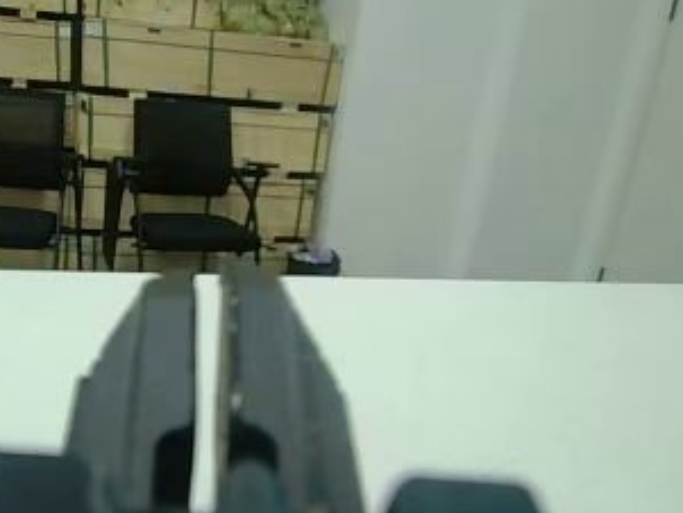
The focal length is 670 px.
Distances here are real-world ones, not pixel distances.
The vector from the point at 677,368 to the point at 46,173 has a length of 215 centimetres.
The estimated depth of the point at 491,119 from the camera is 298 centimetres.
As the crow flies, the point at 600,194 to the point at 184,121 is 181 centimetres.
The point at 507,266 lies at a distance from the point at 491,119 of about 64 centimetres.
From the look of it, the point at 46,173 is 225 centimetres from the camera.
Between the point at 677,368 and the point at 507,266, the one that lies farther from the camera is the point at 507,266.
The point at 600,194 is at a depth of 318 centimetres.
The point at 184,121 lies at roughly 242 centimetres from the camera.
